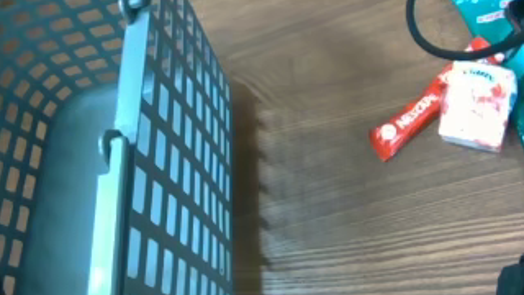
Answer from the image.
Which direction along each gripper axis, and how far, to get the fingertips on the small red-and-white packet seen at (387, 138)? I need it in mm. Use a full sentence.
The TCP reaches the small red-and-white packet seen at (387, 138) after a tool-frame translation of 122 mm right, 192 mm down and 368 mm forward.

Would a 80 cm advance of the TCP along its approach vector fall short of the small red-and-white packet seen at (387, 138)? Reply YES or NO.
NO

